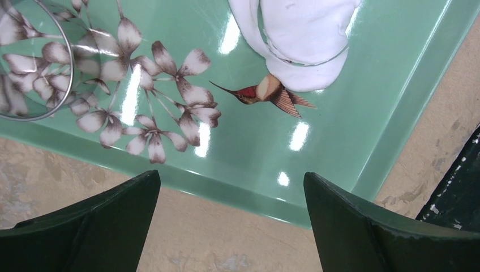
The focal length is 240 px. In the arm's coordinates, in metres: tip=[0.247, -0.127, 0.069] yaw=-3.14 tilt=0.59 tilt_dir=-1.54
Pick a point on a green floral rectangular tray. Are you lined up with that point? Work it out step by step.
Green floral rectangular tray: at (175, 115)
Where the gripper would land: (235, 149)
Gap right in the image ~ -0.047 m
Gap up in the image ~ 0.028 m
Image right, in the arm's axes = (cos(yaw), sin(yaw)) = (cos(-3.14), sin(-3.14)) = (-1.000, -0.002)
Image up, in the arm's axes = (-sin(yaw), cos(yaw)) = (0.002, -1.000)
Move = gap right * image right + gap up * image up = -0.047 * (-1.000, -0.002) + 0.028 * (0.002, -1.000) = (0.047, -0.028) m
New position = tip + move = (0.247, -0.127) + (0.047, -0.028) = (0.294, -0.155) m
Length of the move = sqrt(0.047**2 + (-0.028)**2) = 0.055 m
Lined up (within 0.02 m)? 0.055 >= 0.02, so no
